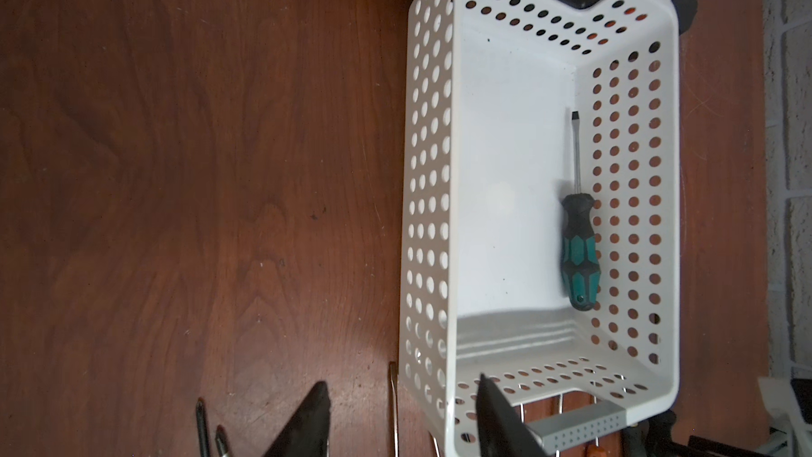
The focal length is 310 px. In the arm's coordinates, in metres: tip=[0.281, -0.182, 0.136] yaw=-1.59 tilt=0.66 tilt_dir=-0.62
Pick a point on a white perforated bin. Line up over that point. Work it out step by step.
White perforated bin: at (452, 219)
Where the gripper would land: (328, 307)
Offset right in the image ~ 0.046 m
Offset up in the image ~ 0.054 m
Image right, in the arm's axes = (cos(yaw), sin(yaw)) = (cos(-1.59), sin(-1.59)) = (-0.019, -1.000)
Image up, in the arm's axes = (-sin(yaw), cos(yaw)) = (1.000, -0.019)
Move = offset right * image right + offset up * image up = 0.046 * (-0.019, -1.000) + 0.054 * (1.000, -0.019) = (0.053, -0.047) m
Target = tip + move = (0.281, -0.182) + (0.053, -0.047) = (0.334, -0.229) m
Distance to move = sqrt(0.053**2 + (-0.047)**2) = 0.071 m
Already lined up (within 0.02 m)? 0.071 >= 0.02, so no
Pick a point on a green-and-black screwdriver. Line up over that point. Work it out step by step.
Green-and-black screwdriver: at (578, 252)
Where the gripper would land: (328, 307)
Offset right in the image ~ 0.216 m
Offset up in the image ~ 0.033 m
Image right, in the arm's axes = (cos(yaw), sin(yaw)) = (cos(-1.59), sin(-1.59)) = (-0.019, -1.000)
Image up, in the arm's axes = (-sin(yaw), cos(yaw)) = (1.000, -0.019)
Move = offset right * image right + offset up * image up = 0.216 * (-0.019, -1.000) + 0.033 * (1.000, -0.019) = (0.029, -0.217) m
Target = tip + move = (0.281, -0.182) + (0.029, -0.217) = (0.310, -0.399) m
Distance to move = sqrt(0.029**2 + (-0.217)**2) = 0.219 m
Already lined up (within 0.02 m)? 0.219 >= 0.02, so no
